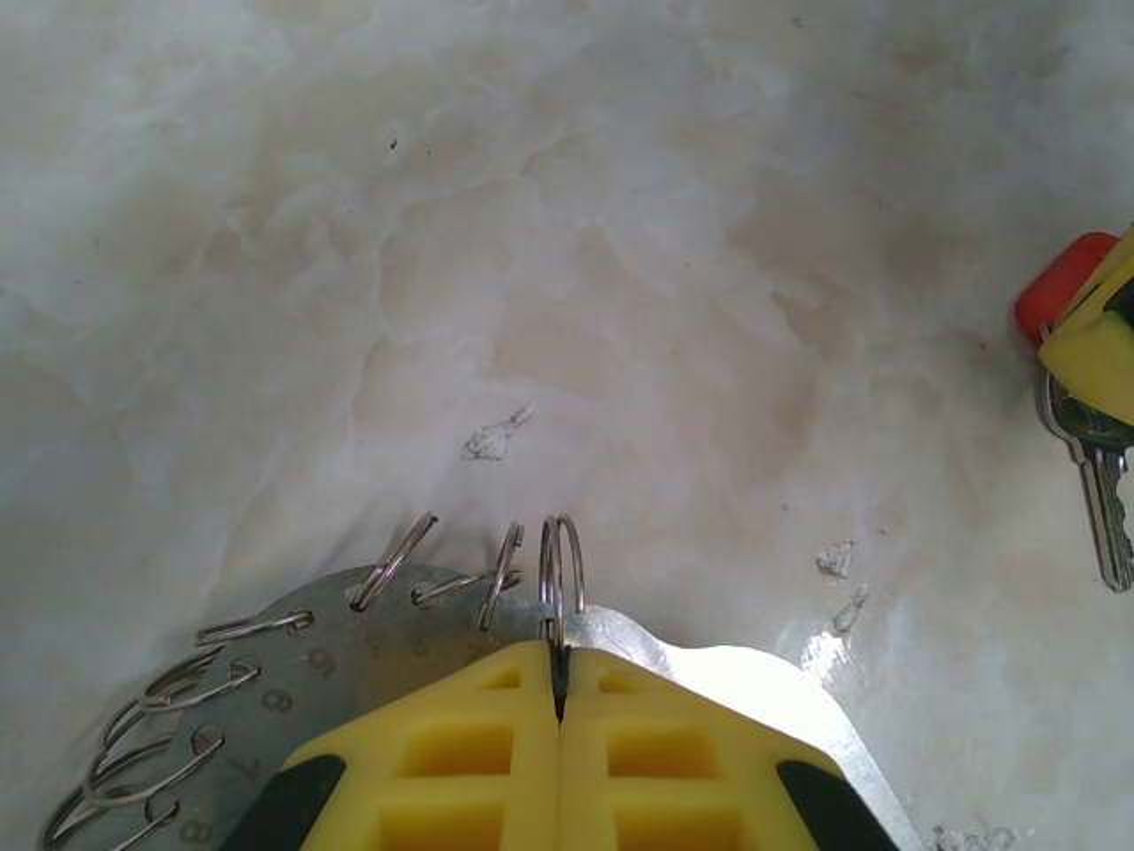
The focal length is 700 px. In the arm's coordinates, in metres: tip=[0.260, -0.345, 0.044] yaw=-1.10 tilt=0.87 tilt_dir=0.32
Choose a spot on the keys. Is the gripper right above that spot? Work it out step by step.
Keys: at (1078, 422)
Where the gripper would land: (529, 695)
Error right in the picture ≈ 0.125 m
Error up in the picture ≈ 0.061 m
Picture right, in the arm's axes = (cos(yaw), sin(yaw)) = (cos(-1.10), sin(-1.10)) = (0.454, -0.891)
Picture up, in the arm's axes = (-sin(yaw), cos(yaw)) = (0.891, 0.454)
Move = error right × picture right + error up × picture up = 0.125 × (0.454, -0.891) + 0.061 × (0.891, 0.454) = (0.111, -0.084) m
Target = tip + move = (0.260, -0.345) + (0.111, -0.084) = (0.371, -0.429) m
Length of the move = √(0.111² + (-0.084)²) = 0.139 m
Lined up (within 0.02 m)? 0.139 ≥ 0.02, so no
